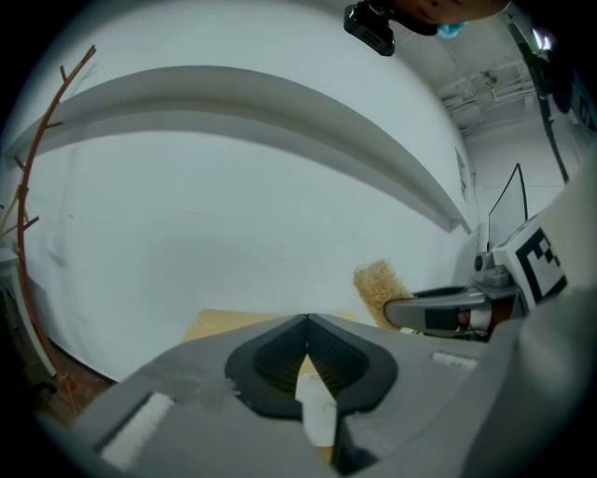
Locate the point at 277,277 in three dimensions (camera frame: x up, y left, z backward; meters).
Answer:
(-0.120, 0.078, -0.463)

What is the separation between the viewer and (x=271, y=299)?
45.9 cm

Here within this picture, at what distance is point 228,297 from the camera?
410 mm

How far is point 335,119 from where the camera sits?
15.82 inches

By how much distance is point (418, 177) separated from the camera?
1.966ft

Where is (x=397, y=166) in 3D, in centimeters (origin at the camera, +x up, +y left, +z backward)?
(37.8, -48.4, -57.2)

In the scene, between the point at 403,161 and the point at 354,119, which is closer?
the point at 354,119

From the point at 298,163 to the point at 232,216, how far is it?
28.1 centimetres

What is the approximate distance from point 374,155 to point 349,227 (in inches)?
14.60

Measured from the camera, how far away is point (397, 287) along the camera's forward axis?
142 millimetres

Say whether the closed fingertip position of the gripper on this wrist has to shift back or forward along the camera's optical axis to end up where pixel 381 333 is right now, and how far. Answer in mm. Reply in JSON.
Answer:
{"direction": "back", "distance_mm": 48}

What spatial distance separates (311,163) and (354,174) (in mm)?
199

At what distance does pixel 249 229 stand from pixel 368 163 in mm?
575

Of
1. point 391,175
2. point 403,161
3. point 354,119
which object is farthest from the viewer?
point 391,175

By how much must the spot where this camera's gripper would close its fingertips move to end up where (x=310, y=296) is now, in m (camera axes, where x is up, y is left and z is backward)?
(-0.150, -0.027, -0.396)

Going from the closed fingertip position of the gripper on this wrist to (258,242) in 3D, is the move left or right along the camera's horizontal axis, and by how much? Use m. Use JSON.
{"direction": "left", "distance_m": 0.140}

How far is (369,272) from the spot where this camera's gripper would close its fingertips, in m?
0.095

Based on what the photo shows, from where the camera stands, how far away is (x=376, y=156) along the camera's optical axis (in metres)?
0.546

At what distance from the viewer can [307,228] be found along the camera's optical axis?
1.587 ft

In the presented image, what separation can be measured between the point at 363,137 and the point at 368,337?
2.142ft

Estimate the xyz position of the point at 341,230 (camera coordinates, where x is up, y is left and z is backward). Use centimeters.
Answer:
(4.7, -16.0, -53.3)

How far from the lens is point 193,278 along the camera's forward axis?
1.209 ft

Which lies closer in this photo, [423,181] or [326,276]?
[326,276]

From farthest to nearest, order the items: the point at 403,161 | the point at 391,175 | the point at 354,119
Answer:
the point at 391,175
the point at 403,161
the point at 354,119

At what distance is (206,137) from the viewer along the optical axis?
13.16 inches

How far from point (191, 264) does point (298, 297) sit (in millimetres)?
371

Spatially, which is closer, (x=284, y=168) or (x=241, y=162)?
(x=241, y=162)
